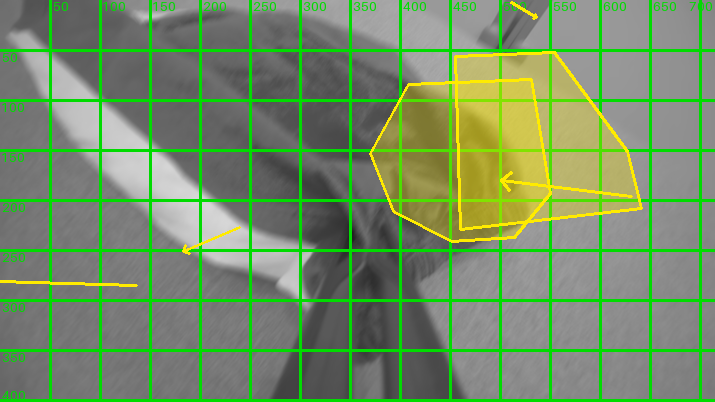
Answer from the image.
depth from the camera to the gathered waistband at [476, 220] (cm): 14.6
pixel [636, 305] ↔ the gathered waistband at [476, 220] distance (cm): 14.9
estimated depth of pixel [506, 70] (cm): 29.6
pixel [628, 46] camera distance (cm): 47.5
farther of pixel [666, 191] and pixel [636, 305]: pixel [666, 191]
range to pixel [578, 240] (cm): 19.8
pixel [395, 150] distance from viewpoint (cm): 14.2
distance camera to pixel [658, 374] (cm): 16.6
